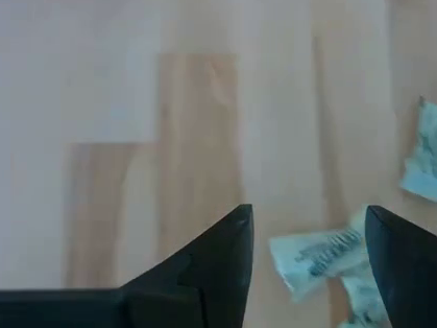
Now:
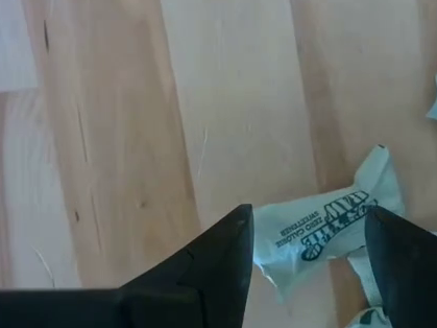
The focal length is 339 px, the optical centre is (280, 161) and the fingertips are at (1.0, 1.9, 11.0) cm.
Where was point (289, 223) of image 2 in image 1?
[305, 247]
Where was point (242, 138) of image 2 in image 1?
[278, 190]
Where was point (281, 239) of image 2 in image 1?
[298, 256]
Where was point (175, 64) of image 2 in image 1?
[242, 139]
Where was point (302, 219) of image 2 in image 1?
[314, 245]
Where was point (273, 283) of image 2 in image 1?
[291, 289]
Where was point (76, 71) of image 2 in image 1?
[179, 134]
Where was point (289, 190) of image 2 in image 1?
[305, 226]
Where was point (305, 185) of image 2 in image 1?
[316, 224]
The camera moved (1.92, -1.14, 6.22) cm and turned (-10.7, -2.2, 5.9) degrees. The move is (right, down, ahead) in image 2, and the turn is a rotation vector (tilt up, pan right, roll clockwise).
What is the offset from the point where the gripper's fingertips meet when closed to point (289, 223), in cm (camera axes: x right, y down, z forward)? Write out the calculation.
Match in image 1: (305, 247)
Lens distortion: small
With the camera's turn undone = (305, 247) rotated by (10.7, 2.2, -5.9) degrees = (323, 179)
Parallax in y = 179 - 223 = -44 px
Pixels from centre = 179 - 161 = 18 px
Depth = (focal length * move down - pixels from centre * move ahead) / parallax = (339 * (-1.14) - 18 * 6.22) / (-44) = (-386.46 - 111.96) / (-44) = -498.42 / (-44) = 11.3 cm
Right of the camera = (x - centre x) * depth / focal length = (289 - 280) * 11.3 / 339 = 0.3 cm
Down from the camera = (y - centre y) * depth / focal length = (223 - 161) * 11.3 / 339 = 2.1 cm
From the fingertips = (right, down, depth) - fingertips = (0.3, 2.1, 11.3) - (1.0, 1.9, 11.0) = (-0.7, 0.2, 0.3) cm
Is that point where the fingertips would close? yes
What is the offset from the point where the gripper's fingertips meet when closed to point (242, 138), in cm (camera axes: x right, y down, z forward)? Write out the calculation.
Match in image 1: (278, 190)
Lens distortion: small
With the camera's turn undone = (278, 190) rotated by (10.7, 2.2, -5.9) degrees = (291, 126)
Parallax in x = 291 - 242 = 49 px
Pixels from centre = 291 - 280 = 11 px
Depth = (focal length * move right - pixels from centre * move ahead) / parallax = (339 * 1.92 - 11 * 6.22) / 49 = (650.88 - 68.42) / 49 = 582.46 / 49 = 11.9 cm
Right of the camera = (x - centre x) * depth / focal length = (242 - 280) * 11.9 / 339 = -1.3 cm
Down from the camera = (y - centre y) * depth / focal length = (138 - 161) * 11.9 / 339 = -0.8 cm
From the fingertips = (right, down, depth) - fingertips = (-1.3, -0.8, 11.9) - (1.0, 1.9, 11.0) = (-2.3, -2.7, 0.9) cm
Is that point where the fingertips would close? no
